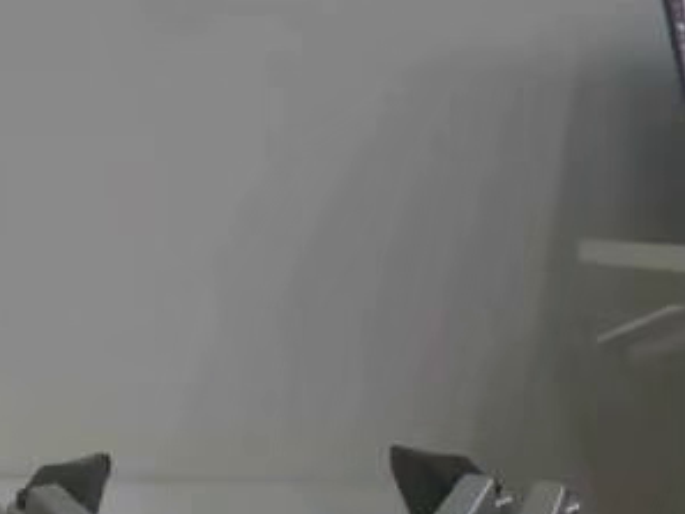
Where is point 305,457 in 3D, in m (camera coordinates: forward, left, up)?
(0.621, 0.031, -0.165)

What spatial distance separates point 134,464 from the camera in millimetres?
567

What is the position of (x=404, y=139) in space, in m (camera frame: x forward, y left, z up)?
(0.640, -0.048, 0.095)

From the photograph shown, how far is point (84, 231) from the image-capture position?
545 millimetres

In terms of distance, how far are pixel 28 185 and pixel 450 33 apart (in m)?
0.359

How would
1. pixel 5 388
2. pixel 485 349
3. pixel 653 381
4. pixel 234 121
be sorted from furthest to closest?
pixel 653 381 → pixel 485 349 → pixel 234 121 → pixel 5 388

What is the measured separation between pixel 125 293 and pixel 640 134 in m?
0.479

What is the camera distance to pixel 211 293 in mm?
585

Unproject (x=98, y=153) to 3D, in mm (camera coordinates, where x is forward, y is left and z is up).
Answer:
(545, 180, 77)

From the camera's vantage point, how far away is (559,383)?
710 mm

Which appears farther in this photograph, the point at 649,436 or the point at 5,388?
the point at 649,436

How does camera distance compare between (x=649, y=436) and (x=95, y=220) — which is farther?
(x=649, y=436)

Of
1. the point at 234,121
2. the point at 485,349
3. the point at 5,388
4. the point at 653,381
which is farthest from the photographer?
the point at 653,381

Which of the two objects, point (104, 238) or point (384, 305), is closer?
point (104, 238)

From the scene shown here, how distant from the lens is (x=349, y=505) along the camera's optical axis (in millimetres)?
577

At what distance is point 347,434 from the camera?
63.4 cm

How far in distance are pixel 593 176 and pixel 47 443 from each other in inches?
20.39

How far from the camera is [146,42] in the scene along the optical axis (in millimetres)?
554

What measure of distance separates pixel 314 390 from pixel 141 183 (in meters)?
0.217

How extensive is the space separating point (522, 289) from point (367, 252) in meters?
0.151

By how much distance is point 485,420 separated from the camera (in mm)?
684

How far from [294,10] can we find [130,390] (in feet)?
1.045

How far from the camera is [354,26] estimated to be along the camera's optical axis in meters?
0.617
